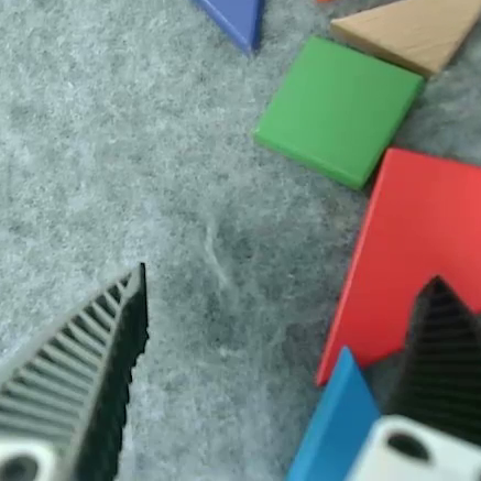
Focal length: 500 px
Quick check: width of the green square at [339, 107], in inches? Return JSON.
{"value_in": 1.3}

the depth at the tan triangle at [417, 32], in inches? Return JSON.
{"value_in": 5.5}

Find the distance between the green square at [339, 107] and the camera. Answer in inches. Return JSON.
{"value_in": 5.5}

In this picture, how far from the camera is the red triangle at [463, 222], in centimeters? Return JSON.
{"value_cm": 12.8}

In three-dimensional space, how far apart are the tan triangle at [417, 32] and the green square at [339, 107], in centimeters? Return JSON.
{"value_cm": 3.0}

